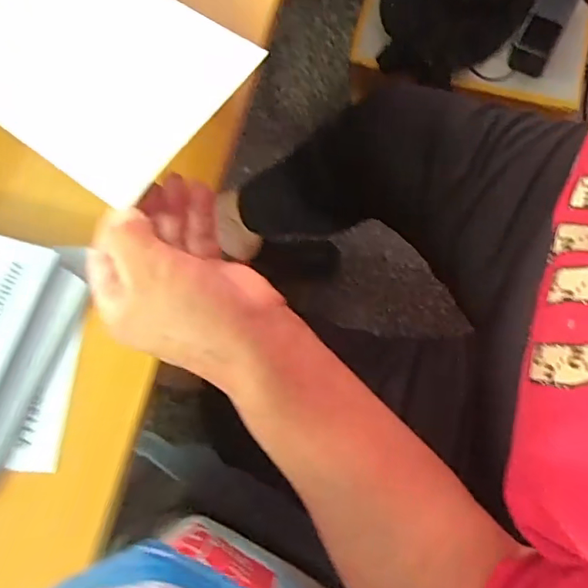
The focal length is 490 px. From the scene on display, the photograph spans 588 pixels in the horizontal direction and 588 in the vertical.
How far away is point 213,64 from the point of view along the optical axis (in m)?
0.275

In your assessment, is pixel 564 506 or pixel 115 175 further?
pixel 115 175

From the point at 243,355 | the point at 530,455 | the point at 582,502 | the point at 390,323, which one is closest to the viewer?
the point at 582,502

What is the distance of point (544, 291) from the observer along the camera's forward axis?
20.6 cm

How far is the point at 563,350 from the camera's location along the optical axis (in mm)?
178

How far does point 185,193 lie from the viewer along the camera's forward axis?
0.911 ft

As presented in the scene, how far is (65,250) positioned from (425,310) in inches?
25.15

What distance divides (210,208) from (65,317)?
9.8 cm

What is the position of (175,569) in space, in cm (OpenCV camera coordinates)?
(-3.8, 9.3, 19.0)

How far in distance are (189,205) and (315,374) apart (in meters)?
0.116

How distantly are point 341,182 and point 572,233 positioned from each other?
0.315m

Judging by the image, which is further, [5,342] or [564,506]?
[5,342]

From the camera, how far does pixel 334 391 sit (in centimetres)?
24.5

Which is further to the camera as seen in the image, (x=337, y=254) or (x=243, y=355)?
(x=337, y=254)

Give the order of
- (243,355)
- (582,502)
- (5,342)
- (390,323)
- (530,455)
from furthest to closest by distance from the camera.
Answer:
(390,323)
(5,342)
(243,355)
(530,455)
(582,502)

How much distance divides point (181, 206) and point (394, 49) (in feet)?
1.656

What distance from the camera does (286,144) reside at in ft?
2.998

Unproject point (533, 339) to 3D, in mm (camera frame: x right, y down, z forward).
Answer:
(104, 19, 202)

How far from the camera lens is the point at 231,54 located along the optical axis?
0.273m

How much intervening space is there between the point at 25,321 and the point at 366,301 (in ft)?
2.009

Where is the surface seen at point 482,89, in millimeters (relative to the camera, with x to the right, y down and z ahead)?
(269, -293, 637)

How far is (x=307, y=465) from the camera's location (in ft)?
0.759

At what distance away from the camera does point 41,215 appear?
313 mm
